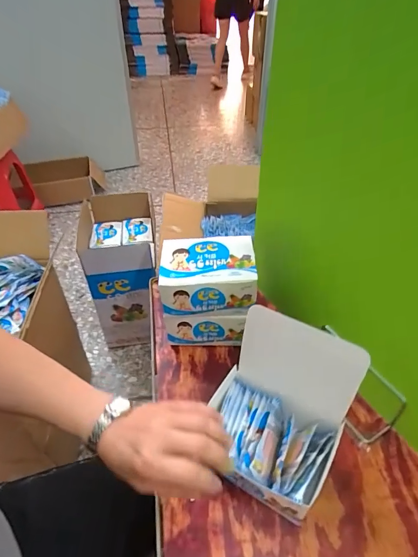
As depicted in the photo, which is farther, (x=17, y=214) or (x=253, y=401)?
(x=17, y=214)

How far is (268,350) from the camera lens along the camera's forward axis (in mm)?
429

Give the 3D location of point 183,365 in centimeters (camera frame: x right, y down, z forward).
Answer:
(-4.0, 14.0, 57.7)

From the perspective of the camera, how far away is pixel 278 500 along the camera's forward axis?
0.391 m

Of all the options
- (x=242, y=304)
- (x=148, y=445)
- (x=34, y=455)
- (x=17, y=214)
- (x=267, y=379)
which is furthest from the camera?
(x=17, y=214)

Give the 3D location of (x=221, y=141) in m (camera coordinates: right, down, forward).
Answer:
(0.076, -0.855, 2.234)

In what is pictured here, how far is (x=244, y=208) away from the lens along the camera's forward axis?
1097 mm

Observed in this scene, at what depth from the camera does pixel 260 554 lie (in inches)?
15.54

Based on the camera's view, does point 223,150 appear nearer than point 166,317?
No

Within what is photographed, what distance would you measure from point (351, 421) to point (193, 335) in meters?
0.264

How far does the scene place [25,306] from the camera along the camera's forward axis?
794mm

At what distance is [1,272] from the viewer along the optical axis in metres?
0.868

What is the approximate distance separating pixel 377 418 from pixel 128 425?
0.357 meters

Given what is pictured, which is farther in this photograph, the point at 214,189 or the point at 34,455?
the point at 214,189

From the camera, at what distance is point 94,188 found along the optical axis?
2.086 meters

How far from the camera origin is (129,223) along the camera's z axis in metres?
1.270

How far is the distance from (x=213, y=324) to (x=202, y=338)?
42mm

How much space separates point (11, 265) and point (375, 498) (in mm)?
887

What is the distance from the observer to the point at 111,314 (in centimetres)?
123.0

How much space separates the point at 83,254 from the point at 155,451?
0.852 meters

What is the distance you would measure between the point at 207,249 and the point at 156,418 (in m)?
0.272

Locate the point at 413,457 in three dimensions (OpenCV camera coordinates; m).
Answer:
(0.266, 0.234, 0.468)

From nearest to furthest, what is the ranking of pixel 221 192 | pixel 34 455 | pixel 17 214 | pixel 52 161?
1. pixel 34 455
2. pixel 17 214
3. pixel 221 192
4. pixel 52 161
